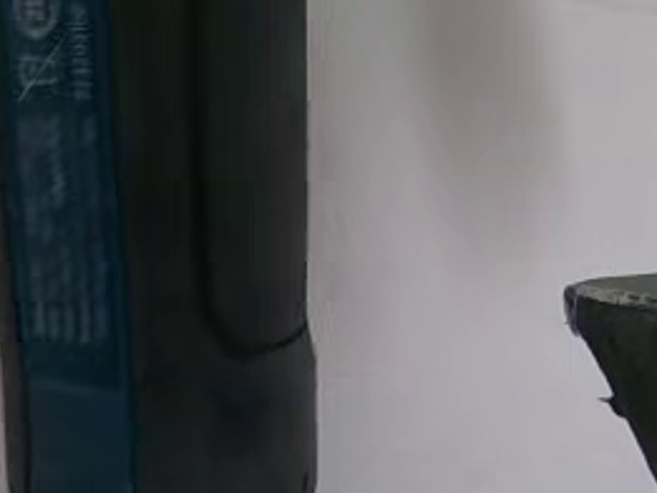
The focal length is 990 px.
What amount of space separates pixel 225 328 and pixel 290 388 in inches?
0.42

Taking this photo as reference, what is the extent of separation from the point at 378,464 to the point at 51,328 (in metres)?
0.06

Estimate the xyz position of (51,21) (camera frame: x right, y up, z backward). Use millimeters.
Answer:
(-25, 20, -88)

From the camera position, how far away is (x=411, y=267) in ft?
0.43

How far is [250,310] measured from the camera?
97mm

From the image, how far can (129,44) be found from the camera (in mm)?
88

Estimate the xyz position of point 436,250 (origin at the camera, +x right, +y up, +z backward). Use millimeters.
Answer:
(14, -1, -130)

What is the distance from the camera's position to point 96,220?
9.1 cm

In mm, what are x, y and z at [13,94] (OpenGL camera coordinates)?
(-29, 14, -91)

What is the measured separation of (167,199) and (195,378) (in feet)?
0.06

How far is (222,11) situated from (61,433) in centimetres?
4.2

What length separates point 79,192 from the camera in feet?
0.30

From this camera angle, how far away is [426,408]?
13.3 centimetres

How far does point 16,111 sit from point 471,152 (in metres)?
0.06

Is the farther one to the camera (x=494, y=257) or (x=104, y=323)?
(x=494, y=257)

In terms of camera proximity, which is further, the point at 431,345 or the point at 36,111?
the point at 431,345

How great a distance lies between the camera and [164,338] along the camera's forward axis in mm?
94

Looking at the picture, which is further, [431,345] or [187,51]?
[431,345]

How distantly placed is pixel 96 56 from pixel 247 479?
0.144ft

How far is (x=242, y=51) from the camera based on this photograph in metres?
0.09

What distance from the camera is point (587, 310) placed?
102 mm
